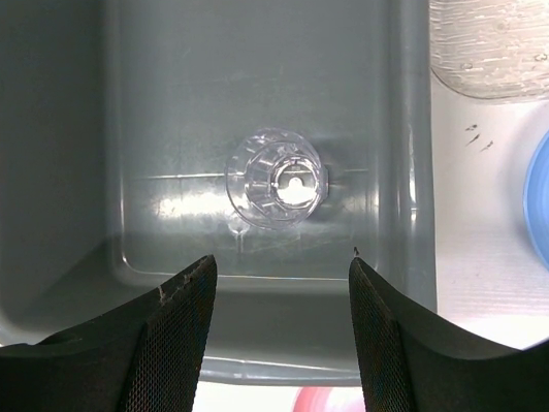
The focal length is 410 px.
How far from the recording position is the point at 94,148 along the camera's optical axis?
0.454m

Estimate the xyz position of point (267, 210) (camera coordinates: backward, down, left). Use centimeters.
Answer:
(-42.3, 0.4, 0.7)

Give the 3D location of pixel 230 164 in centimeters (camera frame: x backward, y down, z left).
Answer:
(-43.5, -4.4, 4.6)

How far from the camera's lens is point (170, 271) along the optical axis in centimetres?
45.6

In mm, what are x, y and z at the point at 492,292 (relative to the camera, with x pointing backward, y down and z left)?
(-364, 81, -204)

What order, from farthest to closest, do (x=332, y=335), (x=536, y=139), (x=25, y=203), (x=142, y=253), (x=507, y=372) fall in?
(x=142, y=253), (x=25, y=203), (x=536, y=139), (x=332, y=335), (x=507, y=372)

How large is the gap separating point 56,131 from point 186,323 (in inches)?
14.65

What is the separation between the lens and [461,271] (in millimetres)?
372

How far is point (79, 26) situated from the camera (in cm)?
44.0

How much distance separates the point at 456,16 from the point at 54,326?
1.487ft

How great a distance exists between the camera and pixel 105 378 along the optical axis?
0.217ft

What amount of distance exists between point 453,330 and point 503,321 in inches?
13.42

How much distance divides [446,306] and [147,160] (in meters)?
0.351

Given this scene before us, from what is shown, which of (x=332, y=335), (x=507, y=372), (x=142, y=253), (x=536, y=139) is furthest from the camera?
(x=142, y=253)

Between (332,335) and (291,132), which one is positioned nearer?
(332,335)

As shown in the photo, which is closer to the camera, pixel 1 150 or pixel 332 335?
pixel 332 335

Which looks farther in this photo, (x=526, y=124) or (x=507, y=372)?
(x=526, y=124)

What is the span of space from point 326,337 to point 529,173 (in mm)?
223

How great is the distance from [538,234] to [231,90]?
1.072 feet

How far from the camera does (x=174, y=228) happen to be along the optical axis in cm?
45.5

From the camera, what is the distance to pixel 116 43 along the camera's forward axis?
470 mm

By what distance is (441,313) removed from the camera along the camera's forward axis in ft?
1.235

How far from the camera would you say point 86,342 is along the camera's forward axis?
0.074 m
